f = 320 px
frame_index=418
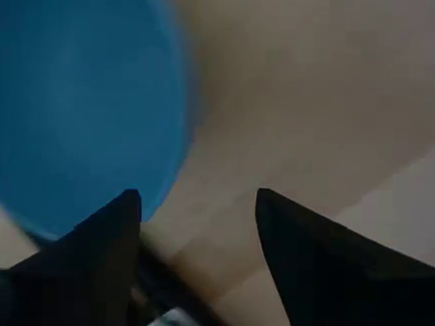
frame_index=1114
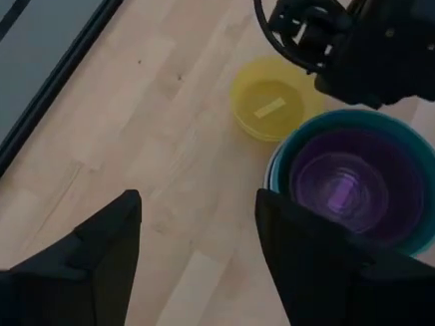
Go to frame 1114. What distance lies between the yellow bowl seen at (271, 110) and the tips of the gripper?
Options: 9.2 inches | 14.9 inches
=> 14.9 inches
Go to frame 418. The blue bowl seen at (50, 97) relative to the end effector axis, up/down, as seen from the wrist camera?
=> 0.6 inches up
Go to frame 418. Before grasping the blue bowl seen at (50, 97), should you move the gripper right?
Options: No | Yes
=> No
